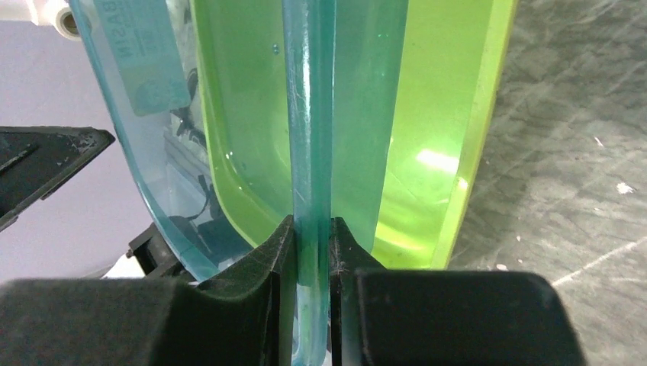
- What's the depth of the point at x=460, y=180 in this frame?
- 6.7 inches
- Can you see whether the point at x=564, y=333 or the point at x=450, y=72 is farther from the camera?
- The point at x=450, y=72
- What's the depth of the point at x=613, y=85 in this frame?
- 7.0 inches
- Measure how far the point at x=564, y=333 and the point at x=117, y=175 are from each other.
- 28.7 inches
